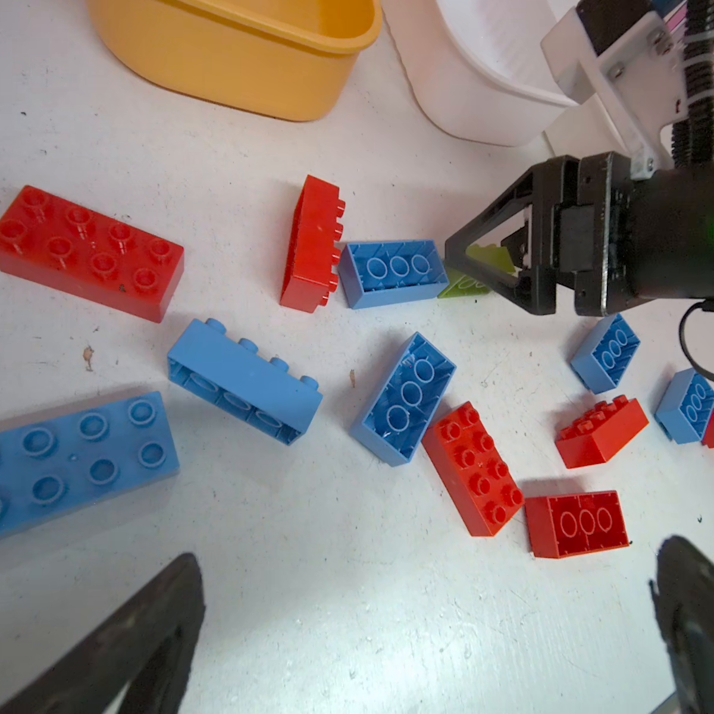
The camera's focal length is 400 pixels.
From the camera's view, the blue lego at column 390, row 425 is not on which side of the red lego at column 53, row 244: right or left? Answer in JSON.
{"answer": "left"}

With 12 o'clock as straight ahead, which is closer to the direction of the blue brick at column 25, row 474 for a viewer at the camera looking where it looks: 3 o'clock or 9 o'clock? Answer in JSON.
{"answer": "9 o'clock"}

A robot must reject the incorrect claim about distance to the camera. Which does it reject: the blue brick at column 25, row 474 is nearer or the blue lego at column 390, row 425 is nearer? Answer in JSON.
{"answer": "the blue lego is nearer"}

Sweeping a sheet leftward across the whole view, which ends up covered first: the blue lego at column 390, row 425 or the blue brick at column 25, row 474? Answer in JSON.
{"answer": "the blue lego"}

